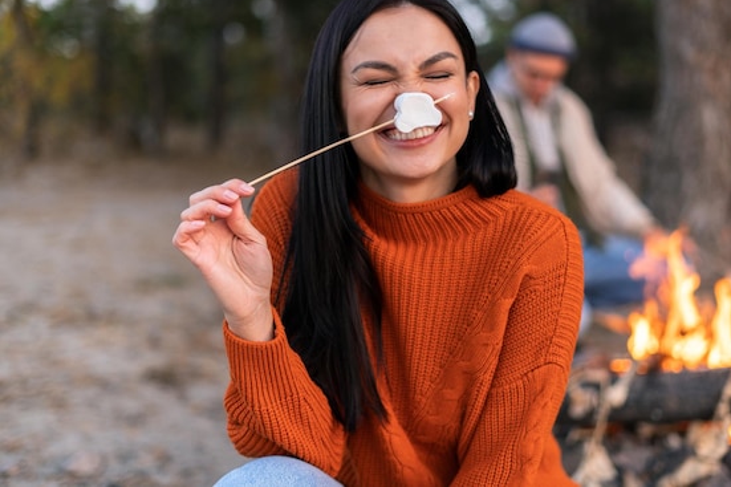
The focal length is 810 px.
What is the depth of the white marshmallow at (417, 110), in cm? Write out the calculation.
Edge pixels: (394, 116), (442, 116)
Real size ≈ 9.5 cm
Size in the image = 442 − 394 = 48 px
Depth = focal length × real size / size in the image = 810 × 9.5 / 48 = 160.3 cm
